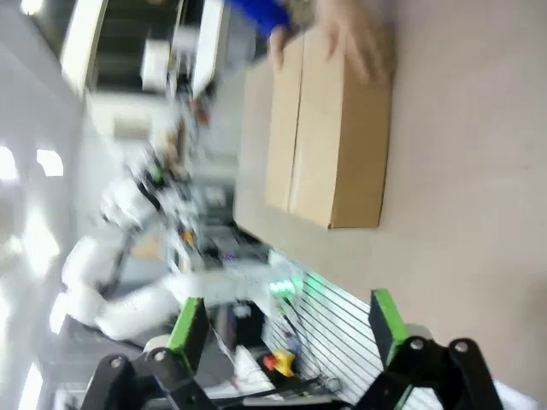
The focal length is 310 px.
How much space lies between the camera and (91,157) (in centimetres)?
461.1

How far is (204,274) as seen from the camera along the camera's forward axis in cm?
86.9

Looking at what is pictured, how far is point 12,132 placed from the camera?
2091 millimetres

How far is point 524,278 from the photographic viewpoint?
0.868 ft

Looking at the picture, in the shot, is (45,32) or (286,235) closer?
(286,235)

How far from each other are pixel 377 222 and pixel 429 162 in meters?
0.137

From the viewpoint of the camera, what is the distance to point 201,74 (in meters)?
1.792

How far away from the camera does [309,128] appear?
499mm

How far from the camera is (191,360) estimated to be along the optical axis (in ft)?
0.362

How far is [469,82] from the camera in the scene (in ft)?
1.072

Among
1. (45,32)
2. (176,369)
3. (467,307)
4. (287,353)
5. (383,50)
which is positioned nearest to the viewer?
(176,369)

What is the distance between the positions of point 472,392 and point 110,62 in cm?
616.0

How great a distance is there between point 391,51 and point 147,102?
557.5 cm

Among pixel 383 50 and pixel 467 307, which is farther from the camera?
pixel 383 50

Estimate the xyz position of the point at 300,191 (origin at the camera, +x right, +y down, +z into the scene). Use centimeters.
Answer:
(4.5, -3.5, 52.7)

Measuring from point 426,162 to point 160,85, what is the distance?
5.265 metres

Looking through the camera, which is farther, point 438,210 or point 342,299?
point 342,299

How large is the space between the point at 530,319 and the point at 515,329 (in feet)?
0.076

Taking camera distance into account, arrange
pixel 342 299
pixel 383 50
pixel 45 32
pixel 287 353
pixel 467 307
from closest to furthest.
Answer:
pixel 467 307 < pixel 383 50 < pixel 342 299 < pixel 287 353 < pixel 45 32

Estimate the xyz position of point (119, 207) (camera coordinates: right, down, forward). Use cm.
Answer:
(-52.8, -1.4, 96.4)

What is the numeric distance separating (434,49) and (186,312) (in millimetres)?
464

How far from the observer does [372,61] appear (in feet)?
1.348

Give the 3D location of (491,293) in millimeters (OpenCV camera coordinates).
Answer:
(266, 100, 303)
